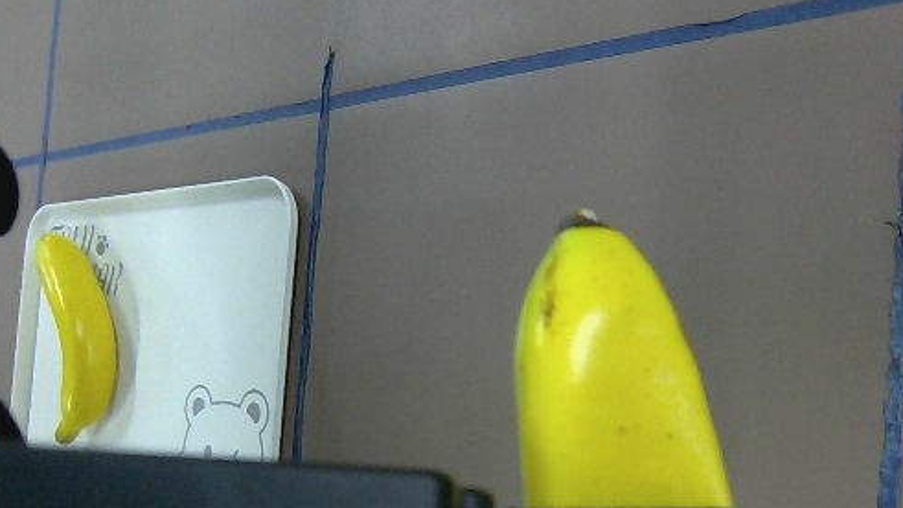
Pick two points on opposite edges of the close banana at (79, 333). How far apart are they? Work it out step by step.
Real size: about 16.7 cm
Edges: (69, 239), (90, 424)
Size in pixels = sqrt((90 - 69)^2 + (424 - 239)^2) = 186 px
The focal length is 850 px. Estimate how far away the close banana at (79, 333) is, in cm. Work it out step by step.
Distance = focal length * real size / size in pixels = 850 * 16.7 / 186 = 76.3 cm
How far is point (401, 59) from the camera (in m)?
0.570
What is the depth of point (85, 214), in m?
0.769
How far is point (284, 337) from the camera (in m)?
0.610
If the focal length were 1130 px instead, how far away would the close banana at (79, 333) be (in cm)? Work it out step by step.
Distance = focal length * real size / size in pixels = 1130 * 16.7 / 186 = 101.5 cm
